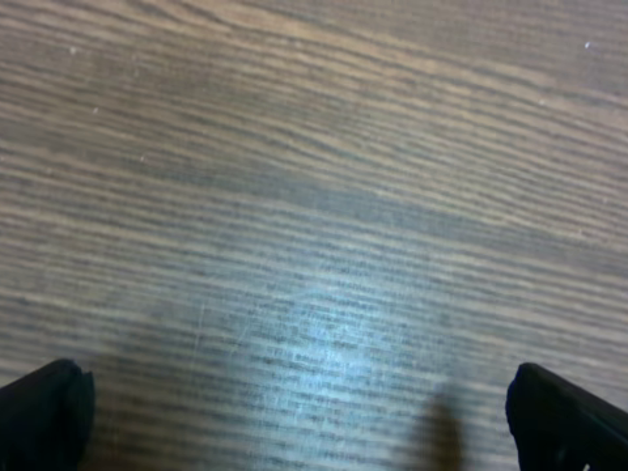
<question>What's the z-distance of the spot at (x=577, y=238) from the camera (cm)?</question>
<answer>about 14.7cm</answer>
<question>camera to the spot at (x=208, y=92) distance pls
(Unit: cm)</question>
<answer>about 13.8cm</answer>
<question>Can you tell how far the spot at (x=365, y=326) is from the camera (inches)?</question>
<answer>about 4.7in</answer>
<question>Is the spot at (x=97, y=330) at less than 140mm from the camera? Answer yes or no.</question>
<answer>yes</answer>
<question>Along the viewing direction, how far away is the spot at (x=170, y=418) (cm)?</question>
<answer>about 9.9cm</answer>
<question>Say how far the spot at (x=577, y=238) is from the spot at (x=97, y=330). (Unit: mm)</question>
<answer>about 151mm</answer>
